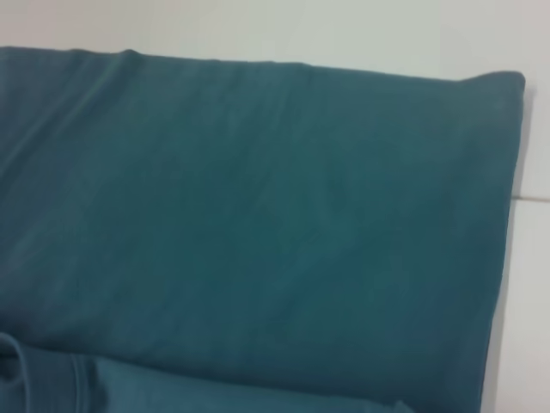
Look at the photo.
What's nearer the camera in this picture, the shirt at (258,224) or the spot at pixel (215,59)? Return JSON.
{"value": "shirt at (258,224)"}
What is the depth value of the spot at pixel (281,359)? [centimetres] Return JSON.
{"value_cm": 27.7}
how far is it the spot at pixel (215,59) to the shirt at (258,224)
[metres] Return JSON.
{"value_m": 0.186}
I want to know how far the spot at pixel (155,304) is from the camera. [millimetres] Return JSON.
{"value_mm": 309}
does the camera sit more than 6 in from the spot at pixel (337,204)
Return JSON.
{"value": true}
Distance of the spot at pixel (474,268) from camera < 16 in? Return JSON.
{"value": true}
